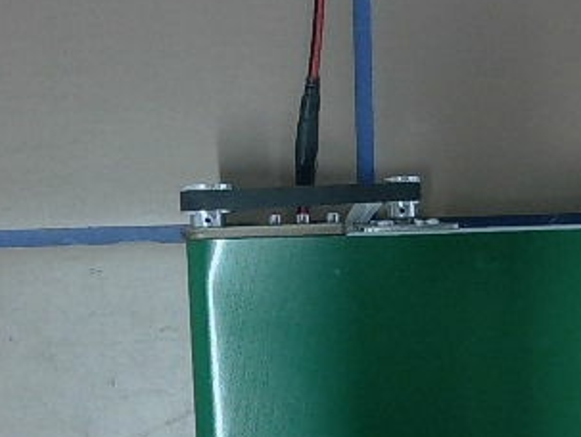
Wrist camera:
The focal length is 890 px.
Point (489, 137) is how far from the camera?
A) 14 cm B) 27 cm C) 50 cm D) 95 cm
C) 50 cm
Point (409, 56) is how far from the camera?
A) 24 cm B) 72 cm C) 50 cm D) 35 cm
C) 50 cm
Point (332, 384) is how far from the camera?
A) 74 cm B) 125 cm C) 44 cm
C) 44 cm
